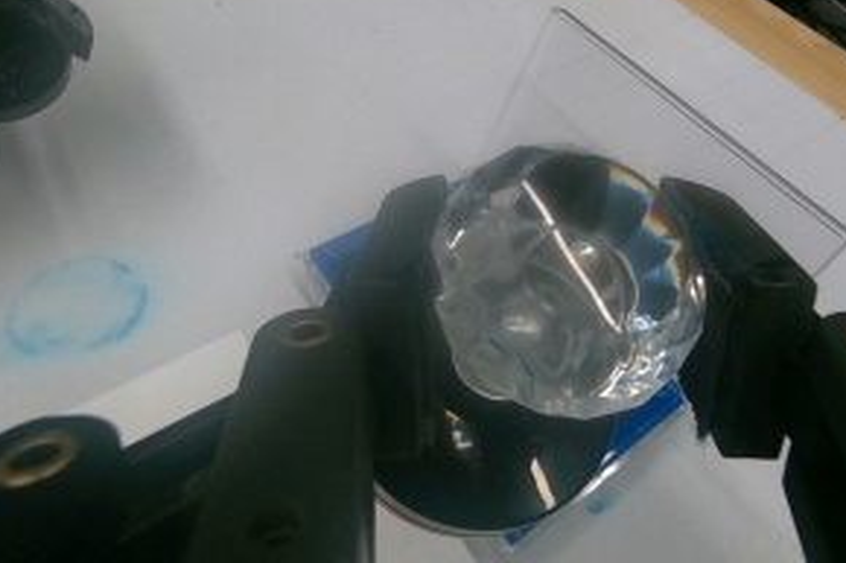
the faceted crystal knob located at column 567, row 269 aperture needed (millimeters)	34
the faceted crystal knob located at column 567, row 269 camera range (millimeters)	82
